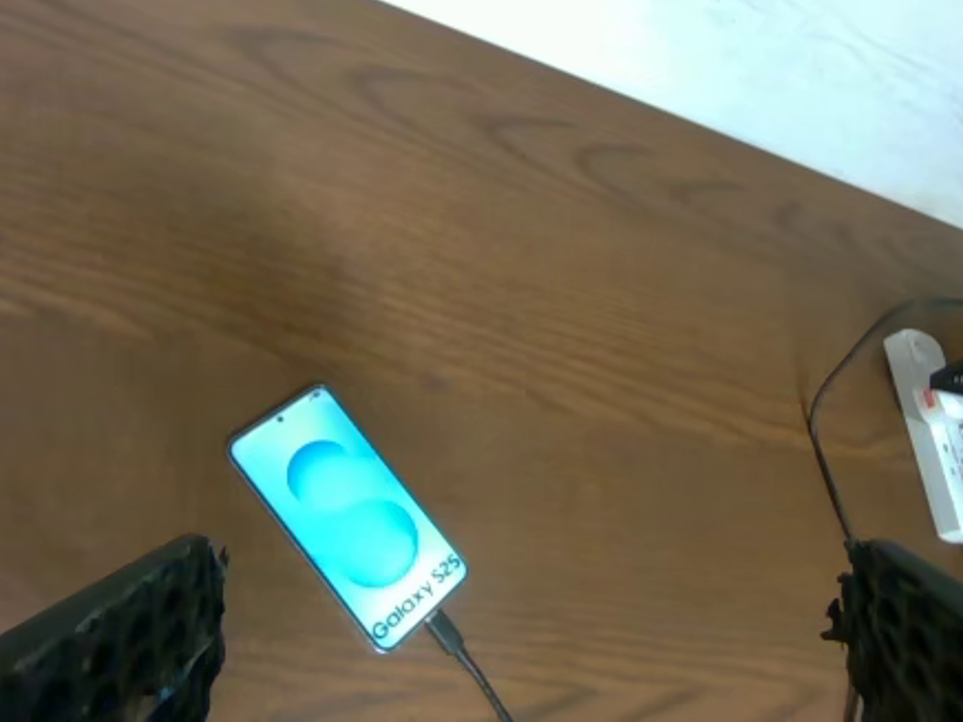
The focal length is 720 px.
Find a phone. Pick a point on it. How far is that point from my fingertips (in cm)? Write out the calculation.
Where the fingertips would meet: at (524, 580), depth ≈ 9.5 cm
Phone: at (345, 511), depth ≈ 40.7 cm
Ahead = object depth − fingertip depth = 40.7 − 9.5 = 31.2 cm
Right of the fingertips ≈ -10.5 cm
Down from the fingertips ≈ 7.1 cm
Distance = √(ahead² + right² + down²) = √(31.2² + (-10.5)² + 7.1²) = 33.7 cm
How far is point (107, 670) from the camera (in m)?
0.073
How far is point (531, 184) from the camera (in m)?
0.599
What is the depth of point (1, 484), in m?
0.346
